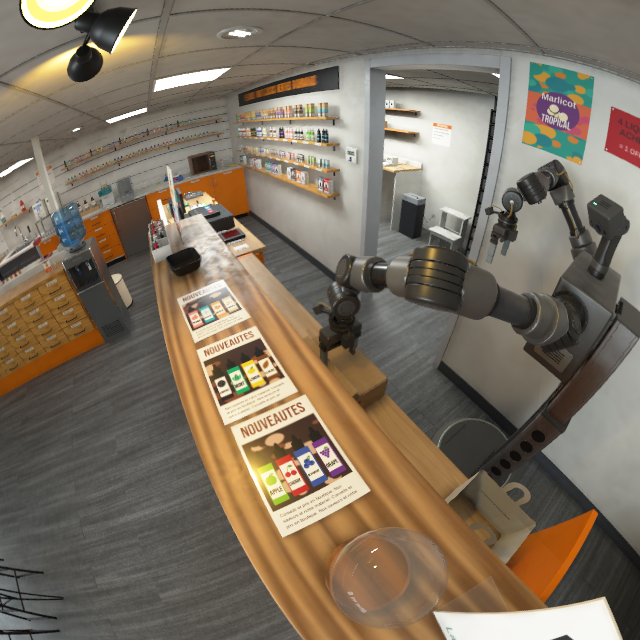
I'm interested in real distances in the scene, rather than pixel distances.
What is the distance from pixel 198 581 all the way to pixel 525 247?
240.1 cm

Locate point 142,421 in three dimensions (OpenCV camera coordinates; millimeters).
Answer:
(-1294, 740, 1711)

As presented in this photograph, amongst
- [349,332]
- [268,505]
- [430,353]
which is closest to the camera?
[268,505]

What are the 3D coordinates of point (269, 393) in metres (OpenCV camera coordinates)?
(-0.093, 0.136, 0.510)

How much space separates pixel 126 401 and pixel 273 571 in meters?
2.15

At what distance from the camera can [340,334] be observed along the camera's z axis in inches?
28.82

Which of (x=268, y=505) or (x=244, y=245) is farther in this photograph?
(x=244, y=245)

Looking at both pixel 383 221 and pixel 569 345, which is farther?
pixel 383 221

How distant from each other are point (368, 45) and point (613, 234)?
1.56 m

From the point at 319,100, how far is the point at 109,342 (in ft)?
9.75

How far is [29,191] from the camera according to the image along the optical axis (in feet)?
7.93

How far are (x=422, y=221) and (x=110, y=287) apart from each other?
12.354ft

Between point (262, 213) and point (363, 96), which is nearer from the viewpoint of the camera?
point (363, 96)

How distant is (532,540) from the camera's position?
403 mm

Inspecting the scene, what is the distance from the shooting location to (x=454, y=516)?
0.32 metres

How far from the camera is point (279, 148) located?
277.5cm

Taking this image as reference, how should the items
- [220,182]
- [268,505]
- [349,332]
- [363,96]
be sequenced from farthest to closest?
[220,182]
[363,96]
[349,332]
[268,505]

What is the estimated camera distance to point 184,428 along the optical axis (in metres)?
1.70

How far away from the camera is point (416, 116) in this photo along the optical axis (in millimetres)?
3094

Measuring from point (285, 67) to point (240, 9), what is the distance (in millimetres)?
1637

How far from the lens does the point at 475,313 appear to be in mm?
435

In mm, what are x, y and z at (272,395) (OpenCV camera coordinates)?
(-87, 139, 506)

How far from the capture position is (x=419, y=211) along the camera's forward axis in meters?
3.41
